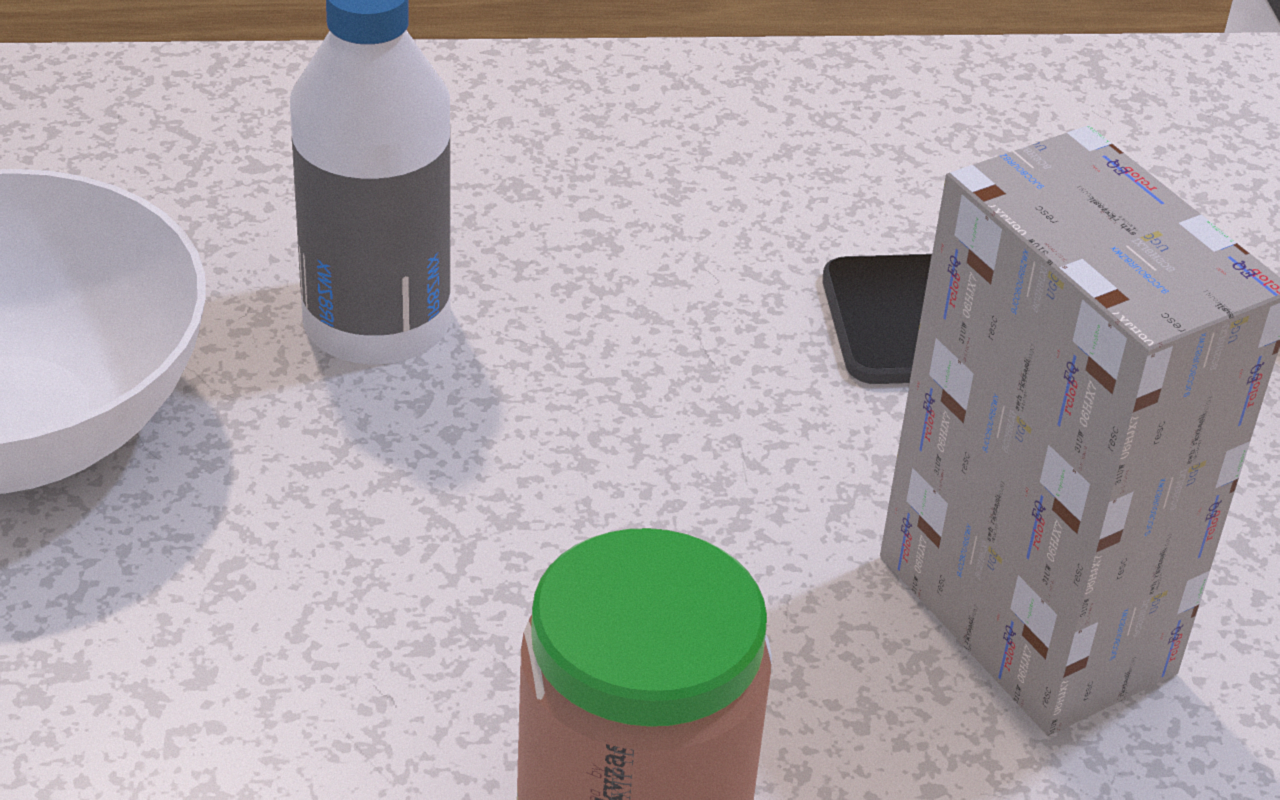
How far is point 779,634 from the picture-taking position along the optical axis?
0.817 metres

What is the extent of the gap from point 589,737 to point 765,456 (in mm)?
253

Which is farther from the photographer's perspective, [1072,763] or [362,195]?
[362,195]

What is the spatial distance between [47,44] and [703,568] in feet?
1.766

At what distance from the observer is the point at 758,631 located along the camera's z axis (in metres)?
0.661

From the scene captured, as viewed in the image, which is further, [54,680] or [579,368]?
[579,368]

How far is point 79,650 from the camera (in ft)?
2.606

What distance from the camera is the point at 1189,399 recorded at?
0.701 m

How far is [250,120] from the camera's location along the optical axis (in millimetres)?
1036

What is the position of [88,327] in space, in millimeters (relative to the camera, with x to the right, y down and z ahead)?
(-218, -29, 905)

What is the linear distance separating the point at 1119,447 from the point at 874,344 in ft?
0.778

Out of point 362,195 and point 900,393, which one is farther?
point 900,393

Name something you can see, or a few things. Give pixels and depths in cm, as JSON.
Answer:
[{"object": "bottle", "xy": [372, 188], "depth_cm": 85.8}]

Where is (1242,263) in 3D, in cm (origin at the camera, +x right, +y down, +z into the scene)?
(18.5, -4.2, 70.5)

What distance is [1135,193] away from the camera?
0.729 meters

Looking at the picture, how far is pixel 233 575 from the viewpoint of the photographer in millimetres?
825

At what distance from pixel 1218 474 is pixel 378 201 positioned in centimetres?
32.5

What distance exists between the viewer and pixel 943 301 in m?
0.758
